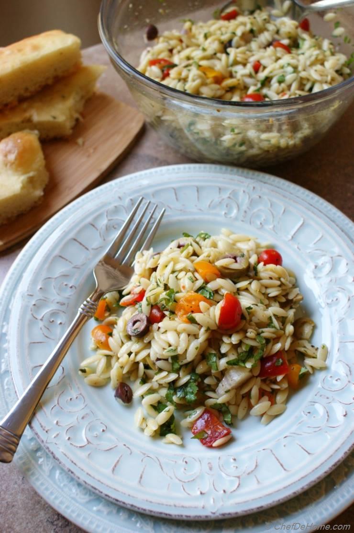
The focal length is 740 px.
> Give me the range from the camera to the point at (x=60, y=380). Measure in centimetres.
51.5 cm or so.
> What depth would a depth sensor at the camera report for the point at (x=211, y=128) in centimetres?
60.8 cm from the camera.
> From the camera, how far is the red cherry tomato at (x=209, y=428) in centimetres?
The camera is 49.8 cm from the red cherry tomato at (x=209, y=428).
> which one closer to camera, the orzo pasta salad at (x=204, y=338) or the fork tine at (x=138, y=239)?
Should be the orzo pasta salad.
> Can you tell if the green olive at (x=237, y=267) is more than 80 cm away from the camera? Write 1 for yes and 0 for no.
0
